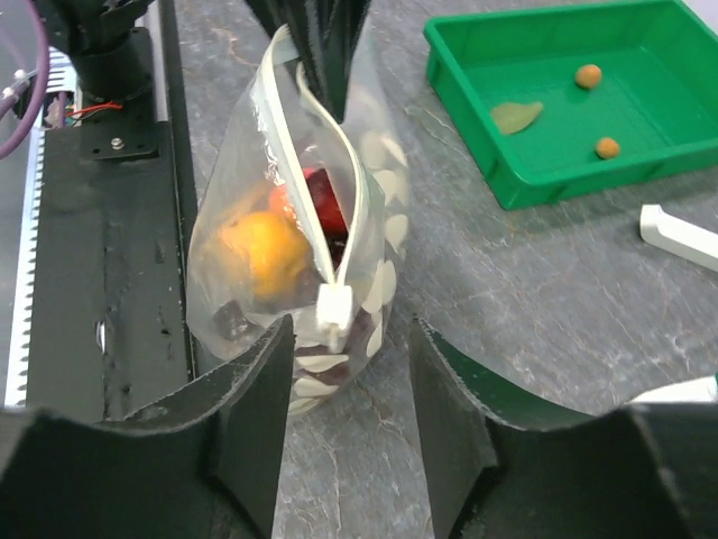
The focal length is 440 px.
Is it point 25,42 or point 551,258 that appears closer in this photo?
point 551,258

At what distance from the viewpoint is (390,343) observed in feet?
1.211

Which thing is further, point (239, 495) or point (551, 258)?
point (551, 258)

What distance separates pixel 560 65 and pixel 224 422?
0.646 m

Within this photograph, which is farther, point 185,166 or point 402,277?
point 185,166

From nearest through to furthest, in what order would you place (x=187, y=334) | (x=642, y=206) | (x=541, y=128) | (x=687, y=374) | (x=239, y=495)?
(x=239, y=495)
(x=187, y=334)
(x=687, y=374)
(x=642, y=206)
(x=541, y=128)

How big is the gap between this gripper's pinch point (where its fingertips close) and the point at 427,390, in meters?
0.041

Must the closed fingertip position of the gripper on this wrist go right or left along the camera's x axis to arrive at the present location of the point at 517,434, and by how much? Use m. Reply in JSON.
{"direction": "right", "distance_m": 0.022}

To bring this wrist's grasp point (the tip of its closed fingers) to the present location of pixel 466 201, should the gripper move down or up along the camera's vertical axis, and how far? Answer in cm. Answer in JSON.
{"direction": "up", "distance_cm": 9.2}

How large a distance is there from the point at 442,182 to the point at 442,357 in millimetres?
375

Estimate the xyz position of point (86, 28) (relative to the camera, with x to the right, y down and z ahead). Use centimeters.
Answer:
(-22.3, -20.0, 35.8)

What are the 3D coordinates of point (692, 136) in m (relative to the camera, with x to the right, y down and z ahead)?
(0.412, -0.164, 0.532)

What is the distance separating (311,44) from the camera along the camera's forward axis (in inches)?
6.87

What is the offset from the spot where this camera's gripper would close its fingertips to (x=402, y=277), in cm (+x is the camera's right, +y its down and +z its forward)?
(4.3, -1.4, 25.1)

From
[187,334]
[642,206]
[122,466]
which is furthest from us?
[642,206]

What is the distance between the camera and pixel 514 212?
0.451 metres

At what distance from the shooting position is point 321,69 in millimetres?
183

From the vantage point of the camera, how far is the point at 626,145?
513 millimetres

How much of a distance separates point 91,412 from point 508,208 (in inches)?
15.96

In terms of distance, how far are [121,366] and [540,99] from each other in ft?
1.751

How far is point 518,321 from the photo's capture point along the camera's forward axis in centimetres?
39.2

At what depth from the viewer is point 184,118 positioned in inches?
18.25

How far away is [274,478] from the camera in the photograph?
116 millimetres

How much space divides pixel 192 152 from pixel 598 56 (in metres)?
0.543

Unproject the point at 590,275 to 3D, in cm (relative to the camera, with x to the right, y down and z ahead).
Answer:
(22.8, 0.5, 42.4)

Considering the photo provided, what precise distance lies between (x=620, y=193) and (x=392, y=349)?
12.73 inches

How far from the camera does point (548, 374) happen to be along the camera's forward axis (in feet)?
1.218
